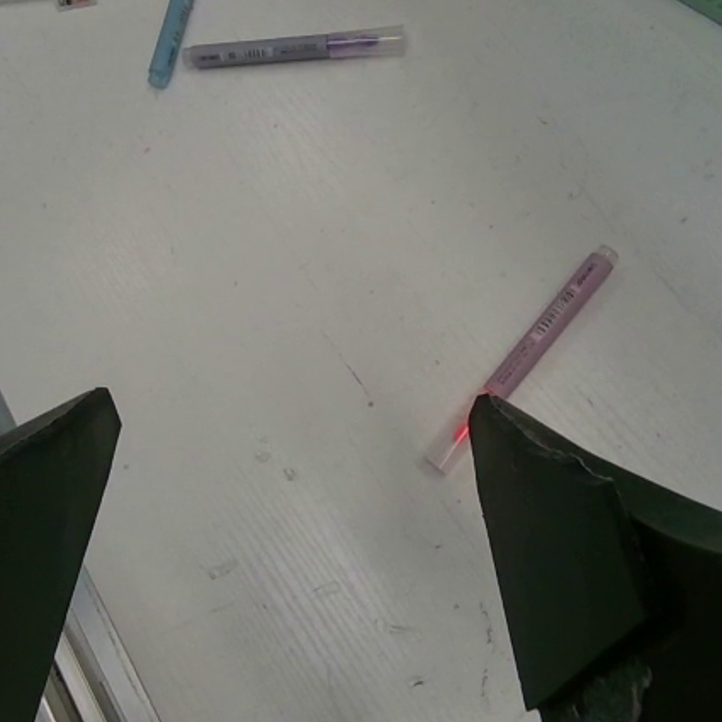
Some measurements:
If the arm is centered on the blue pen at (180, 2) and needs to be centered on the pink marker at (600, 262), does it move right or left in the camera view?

right

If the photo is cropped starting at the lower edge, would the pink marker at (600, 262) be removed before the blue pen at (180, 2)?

yes

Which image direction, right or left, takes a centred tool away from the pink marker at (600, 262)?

left

